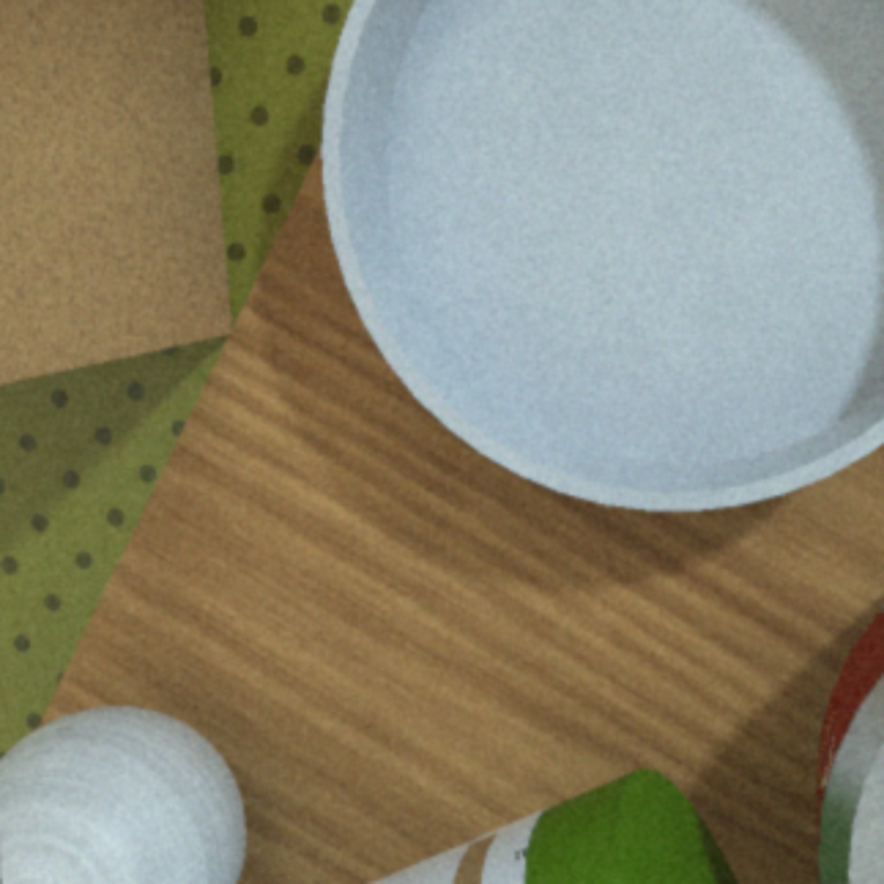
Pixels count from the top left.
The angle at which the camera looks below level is 72 deg.
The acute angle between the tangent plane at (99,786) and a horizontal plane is 53 deg.
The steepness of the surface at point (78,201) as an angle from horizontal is 90 deg.
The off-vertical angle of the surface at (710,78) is 90 deg.
